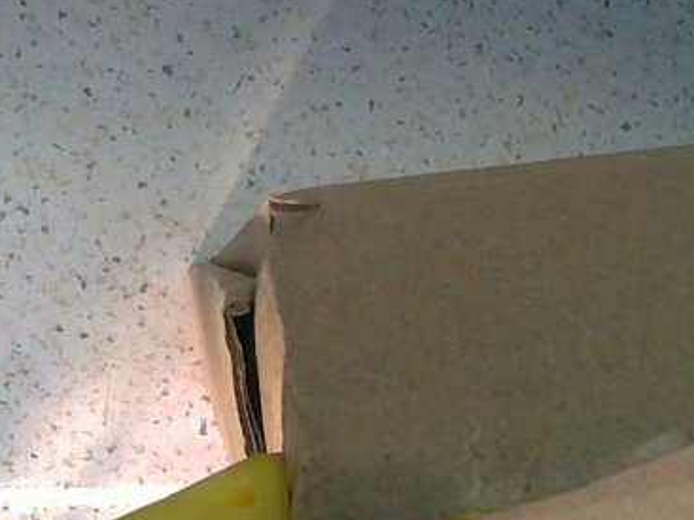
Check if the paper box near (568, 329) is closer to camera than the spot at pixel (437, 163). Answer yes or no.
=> Yes
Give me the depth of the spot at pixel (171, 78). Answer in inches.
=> 10 in
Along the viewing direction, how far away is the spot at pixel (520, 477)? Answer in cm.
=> 8 cm
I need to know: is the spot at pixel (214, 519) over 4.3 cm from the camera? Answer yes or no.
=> Yes
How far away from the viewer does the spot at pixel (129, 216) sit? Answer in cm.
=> 24 cm
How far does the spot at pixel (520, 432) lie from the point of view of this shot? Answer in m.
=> 0.08 m
